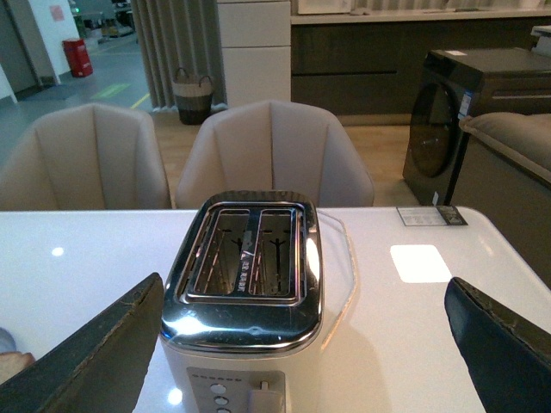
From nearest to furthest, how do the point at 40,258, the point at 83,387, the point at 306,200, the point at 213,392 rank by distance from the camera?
the point at 83,387 → the point at 213,392 → the point at 306,200 → the point at 40,258

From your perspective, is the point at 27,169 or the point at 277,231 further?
the point at 27,169

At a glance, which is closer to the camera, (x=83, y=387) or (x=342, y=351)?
(x=83, y=387)

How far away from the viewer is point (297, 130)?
92.2 cm

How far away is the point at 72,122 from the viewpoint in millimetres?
943

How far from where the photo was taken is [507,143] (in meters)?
1.375

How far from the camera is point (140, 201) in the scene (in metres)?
0.949

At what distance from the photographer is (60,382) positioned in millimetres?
61

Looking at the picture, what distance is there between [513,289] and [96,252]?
0.768 meters

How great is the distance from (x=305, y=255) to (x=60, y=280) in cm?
49.2

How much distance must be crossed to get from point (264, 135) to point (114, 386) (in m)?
0.897

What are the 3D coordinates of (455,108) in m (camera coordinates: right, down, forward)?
(0.935, -0.528, 1.763)

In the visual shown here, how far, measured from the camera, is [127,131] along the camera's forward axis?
93.1 centimetres

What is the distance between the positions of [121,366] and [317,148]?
0.876 metres

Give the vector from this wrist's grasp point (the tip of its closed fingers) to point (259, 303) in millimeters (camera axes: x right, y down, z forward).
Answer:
(-22, 60, 205)

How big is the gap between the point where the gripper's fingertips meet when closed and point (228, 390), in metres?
0.245

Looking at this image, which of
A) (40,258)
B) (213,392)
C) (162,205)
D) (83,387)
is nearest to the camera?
(83,387)

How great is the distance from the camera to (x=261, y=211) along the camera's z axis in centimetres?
43.6

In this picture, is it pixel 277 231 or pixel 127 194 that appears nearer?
pixel 277 231

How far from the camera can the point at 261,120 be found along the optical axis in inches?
36.58

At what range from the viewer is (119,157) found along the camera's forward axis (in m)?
0.951

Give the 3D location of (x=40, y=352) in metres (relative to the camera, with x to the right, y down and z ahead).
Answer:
(-0.336, 0.202, 0.484)

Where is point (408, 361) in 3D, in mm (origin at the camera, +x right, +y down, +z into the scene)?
(182, 207, 466)

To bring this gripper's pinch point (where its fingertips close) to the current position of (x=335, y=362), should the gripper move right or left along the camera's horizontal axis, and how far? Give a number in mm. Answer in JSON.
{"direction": "right", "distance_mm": 74}

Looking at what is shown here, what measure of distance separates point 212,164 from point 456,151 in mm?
1413

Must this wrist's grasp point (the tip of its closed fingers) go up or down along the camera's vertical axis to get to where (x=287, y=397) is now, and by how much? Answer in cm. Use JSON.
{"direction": "down", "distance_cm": 14.8}

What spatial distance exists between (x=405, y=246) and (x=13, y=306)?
0.702 meters
